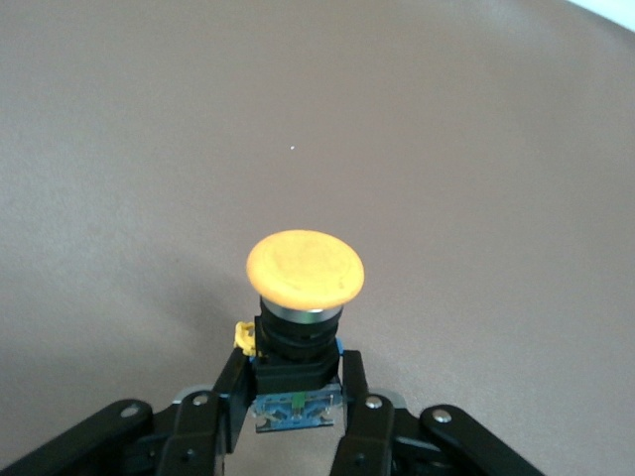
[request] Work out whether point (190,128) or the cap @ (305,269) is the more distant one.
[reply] Point (190,128) is farther.
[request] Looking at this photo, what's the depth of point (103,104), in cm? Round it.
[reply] 24 cm or so.
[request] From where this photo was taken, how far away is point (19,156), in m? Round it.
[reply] 0.22 m, roughly.
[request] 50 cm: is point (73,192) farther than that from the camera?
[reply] Nope
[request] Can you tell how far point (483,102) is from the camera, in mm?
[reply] About 300 mm from the camera.
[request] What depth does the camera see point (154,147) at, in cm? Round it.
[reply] It's about 24 cm away.
